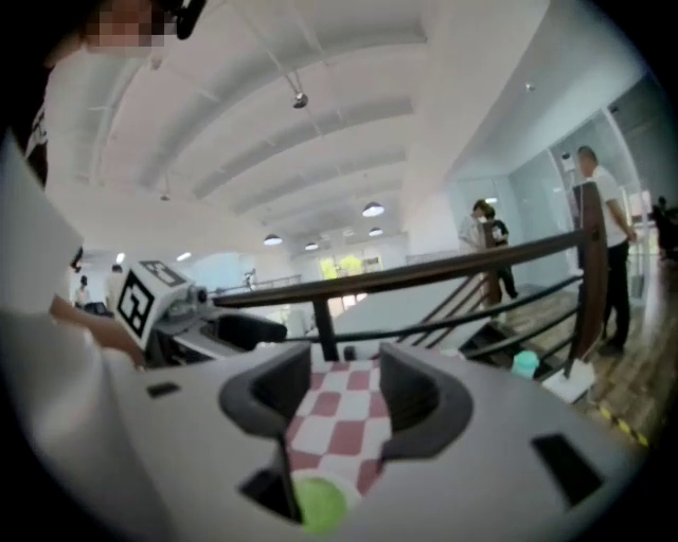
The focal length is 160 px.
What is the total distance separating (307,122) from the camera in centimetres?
238.6

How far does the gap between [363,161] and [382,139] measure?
35.32 inches

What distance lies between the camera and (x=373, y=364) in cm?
46.2

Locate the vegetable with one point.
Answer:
(317, 504)

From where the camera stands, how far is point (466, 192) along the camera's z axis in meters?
2.624

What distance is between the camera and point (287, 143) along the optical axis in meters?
2.752

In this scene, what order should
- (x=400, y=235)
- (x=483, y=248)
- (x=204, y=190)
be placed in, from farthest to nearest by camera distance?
1. (x=400, y=235)
2. (x=204, y=190)
3. (x=483, y=248)

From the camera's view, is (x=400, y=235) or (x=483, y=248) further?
(x=400, y=235)

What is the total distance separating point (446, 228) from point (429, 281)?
3.344 meters

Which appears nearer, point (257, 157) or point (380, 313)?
point (380, 313)

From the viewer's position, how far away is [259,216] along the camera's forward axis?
5.490 m

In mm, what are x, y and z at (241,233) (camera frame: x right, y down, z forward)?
(-3875, -1312, 5418)

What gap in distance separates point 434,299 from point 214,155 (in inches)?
190.58

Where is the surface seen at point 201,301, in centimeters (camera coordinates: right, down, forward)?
(-17.8, 4.2, 16.2)

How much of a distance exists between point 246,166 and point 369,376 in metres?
4.368

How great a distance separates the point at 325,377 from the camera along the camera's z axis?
0.436 meters

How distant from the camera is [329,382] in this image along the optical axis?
0.409 meters

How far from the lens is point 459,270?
48.3 centimetres
